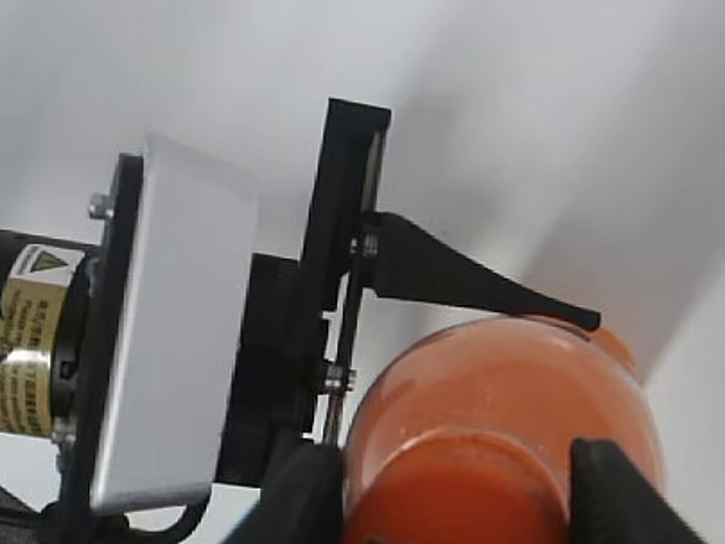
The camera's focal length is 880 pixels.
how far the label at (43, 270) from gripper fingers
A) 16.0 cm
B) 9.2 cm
A
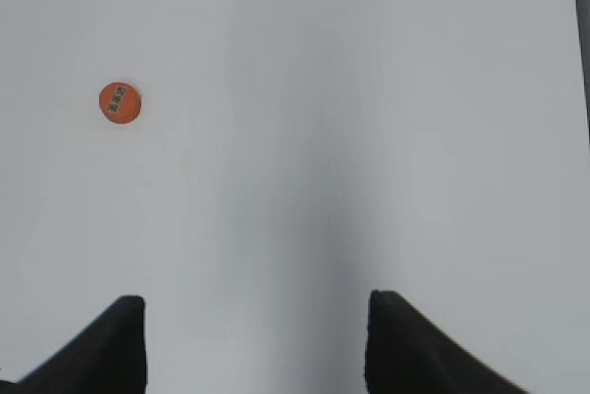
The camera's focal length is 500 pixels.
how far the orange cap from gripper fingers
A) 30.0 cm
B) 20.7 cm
A
